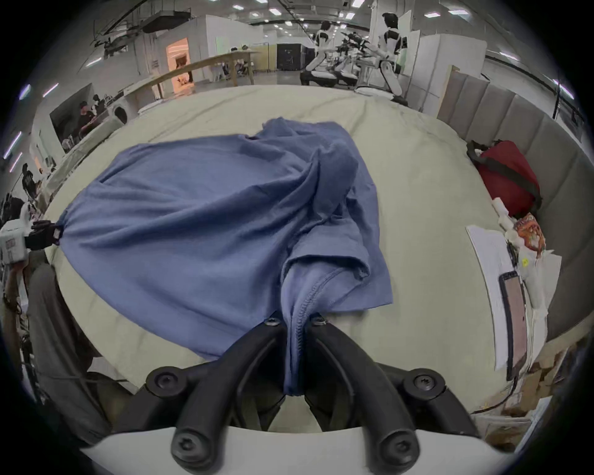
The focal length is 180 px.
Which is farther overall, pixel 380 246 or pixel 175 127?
pixel 175 127

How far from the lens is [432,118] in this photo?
1.878ft

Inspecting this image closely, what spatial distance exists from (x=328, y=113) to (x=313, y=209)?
1.053 ft

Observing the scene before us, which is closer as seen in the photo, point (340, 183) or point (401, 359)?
point (401, 359)

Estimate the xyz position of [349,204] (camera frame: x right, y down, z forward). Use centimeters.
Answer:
(7.1, -4.5, 22.8)

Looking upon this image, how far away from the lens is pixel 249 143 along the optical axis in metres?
0.26

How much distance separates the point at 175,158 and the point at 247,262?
241 millimetres

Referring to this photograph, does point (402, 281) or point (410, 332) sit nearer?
point (410, 332)

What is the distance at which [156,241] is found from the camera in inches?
7.84

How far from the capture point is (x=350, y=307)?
165mm

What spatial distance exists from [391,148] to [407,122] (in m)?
0.30

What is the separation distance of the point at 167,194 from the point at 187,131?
23.8 cm

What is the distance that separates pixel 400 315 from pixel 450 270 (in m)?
0.09

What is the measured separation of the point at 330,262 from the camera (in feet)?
0.59

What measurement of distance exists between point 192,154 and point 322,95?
1.881 ft

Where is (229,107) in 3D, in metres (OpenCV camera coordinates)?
(-0.207, -0.396, 0.413)

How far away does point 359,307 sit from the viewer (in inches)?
6.49

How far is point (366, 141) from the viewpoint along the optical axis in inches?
11.34

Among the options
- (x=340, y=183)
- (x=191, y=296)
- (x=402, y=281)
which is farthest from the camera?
(x=340, y=183)

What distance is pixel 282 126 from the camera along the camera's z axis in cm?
25.6

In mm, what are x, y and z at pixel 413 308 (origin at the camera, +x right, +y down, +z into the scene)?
(107, 66, 131)

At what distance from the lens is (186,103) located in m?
0.57

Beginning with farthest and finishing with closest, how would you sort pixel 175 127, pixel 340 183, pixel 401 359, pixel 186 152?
pixel 175 127, pixel 186 152, pixel 340 183, pixel 401 359
